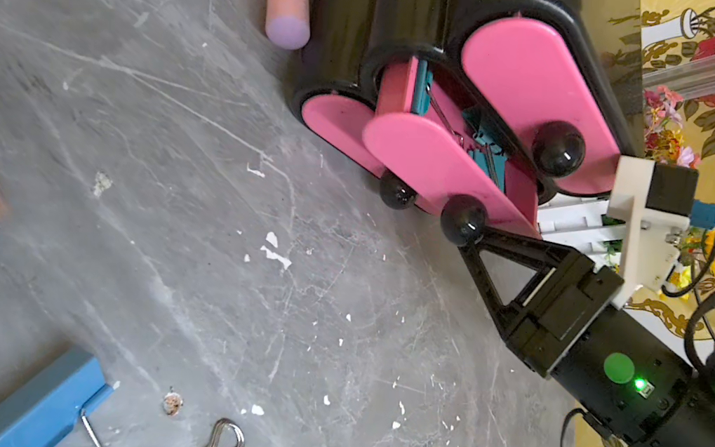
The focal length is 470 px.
- From the viewpoint of this shot, is the spot at column 186, row 389 under 31 centimetres away?
[1] Yes [2] No
- 1
- Let me know the depth of the spot at column 678, row 47.
[1] 124 centimetres [2] 73 centimetres
- 2
- Can you tell me which is farther away, the spot at column 433, row 177 or the spot at column 630, row 332?
[1] the spot at column 630, row 332 [2] the spot at column 433, row 177
- 2
- Give me the depth of the spot at column 104, row 21.
[1] 17 centimetres [2] 24 centimetres
- 2
- How far off is the spot at column 37, row 373 from whoever took this picture?
[1] 44 centimetres [2] 94 centimetres [3] 9 centimetres [4] 20 centimetres
- 4
